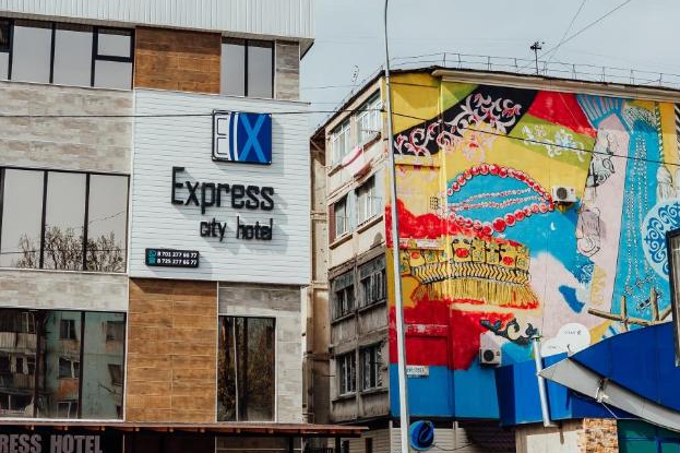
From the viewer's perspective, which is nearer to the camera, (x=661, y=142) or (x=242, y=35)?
(x=242, y=35)

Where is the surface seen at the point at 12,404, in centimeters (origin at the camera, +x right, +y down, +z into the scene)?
(-799, 435, 2546)

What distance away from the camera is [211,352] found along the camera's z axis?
2701 cm

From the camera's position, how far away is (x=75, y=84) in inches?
1093

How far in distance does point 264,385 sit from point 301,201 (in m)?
5.02

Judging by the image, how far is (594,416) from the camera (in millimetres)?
29746

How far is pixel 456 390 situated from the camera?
3760 cm

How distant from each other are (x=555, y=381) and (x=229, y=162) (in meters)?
10.9

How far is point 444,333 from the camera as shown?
3803 cm

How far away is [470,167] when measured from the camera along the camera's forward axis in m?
39.5

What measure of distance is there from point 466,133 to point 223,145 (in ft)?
46.0

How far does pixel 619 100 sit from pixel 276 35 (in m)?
17.9

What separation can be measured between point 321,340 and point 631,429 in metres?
16.9

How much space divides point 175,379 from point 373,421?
14950mm

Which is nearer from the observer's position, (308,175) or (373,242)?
(308,175)

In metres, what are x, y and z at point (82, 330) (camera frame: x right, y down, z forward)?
(-6.49, 2.62, 26.39)

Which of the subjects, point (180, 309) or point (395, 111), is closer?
point (180, 309)

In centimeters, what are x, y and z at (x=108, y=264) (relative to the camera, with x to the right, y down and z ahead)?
(-596, 99, 2698)

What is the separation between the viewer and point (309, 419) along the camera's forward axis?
42970 millimetres

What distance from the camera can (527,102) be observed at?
4077cm

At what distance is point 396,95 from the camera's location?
129 feet
